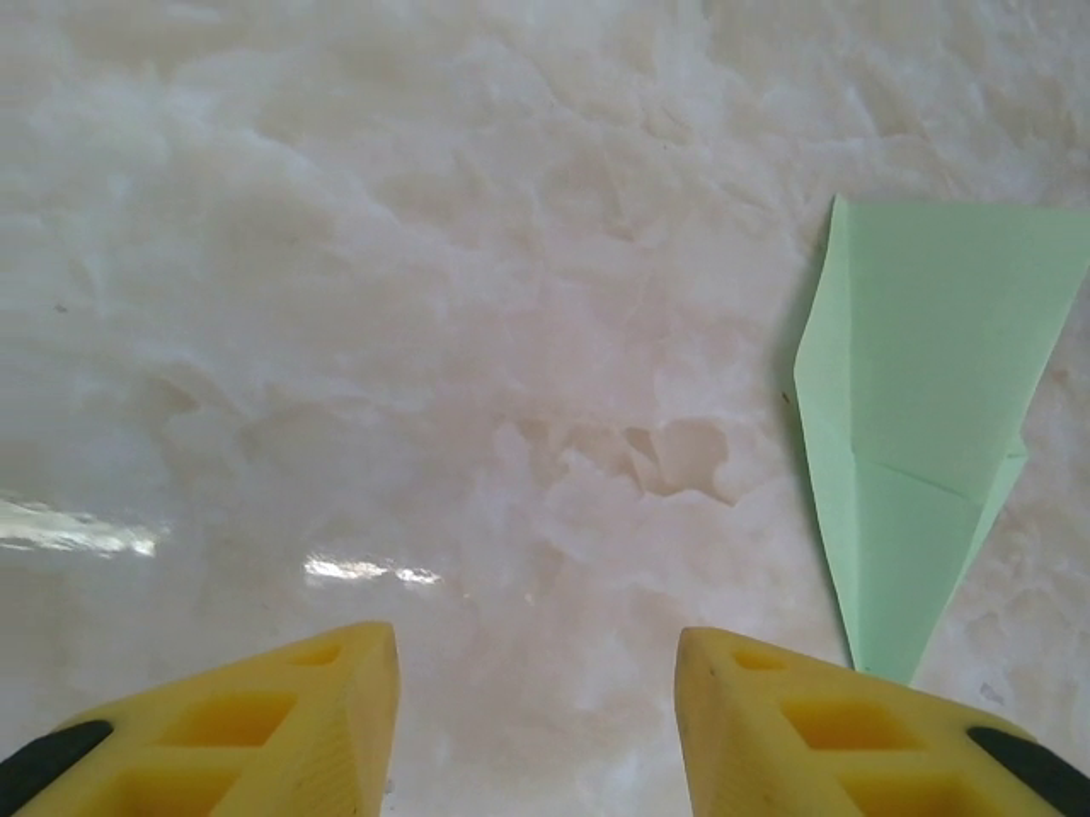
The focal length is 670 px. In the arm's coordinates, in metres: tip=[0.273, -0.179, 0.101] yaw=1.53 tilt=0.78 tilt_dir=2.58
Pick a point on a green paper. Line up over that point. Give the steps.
Green paper: pixel (944, 298)
Spot straight below the gripper: (382, 605)
Error right in the image ~ 0.196 m
Error up in the image ~ 0.108 m
Image right, in the arm's axes = (cos(yaw), sin(yaw)) = (cos(1.53), sin(1.53)) = (0.041, 0.999)
Image up, in the arm's axes = (-sin(yaw), cos(yaw)) = (-0.999, 0.041)
Move = error right * image right + error up * image up = 0.196 * (0.041, 0.999) + 0.108 * (-0.999, 0.041) = (-0.100, 0.200) m
Target = tip + move = (0.273, -0.179) + (-0.100, 0.200) = (0.173, 0.021) m
Distance to move = sqrt((-0.100)**2 + 0.200**2) = 0.224 m
Lined up before the move (within 0.02 m)? 0.224 >= 0.02, so no
